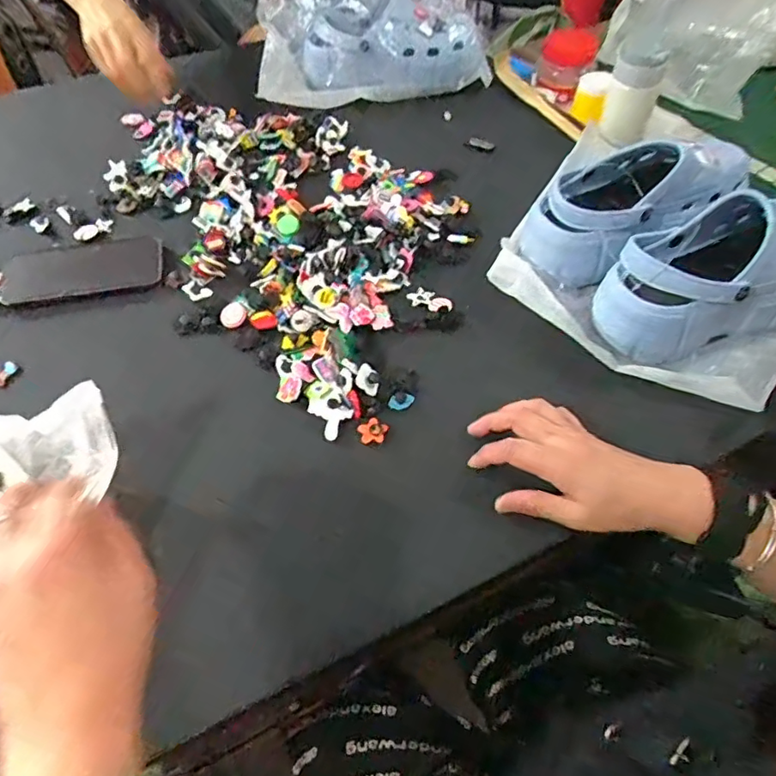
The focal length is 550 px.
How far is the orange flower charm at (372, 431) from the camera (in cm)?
48.6
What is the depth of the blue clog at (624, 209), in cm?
59.3
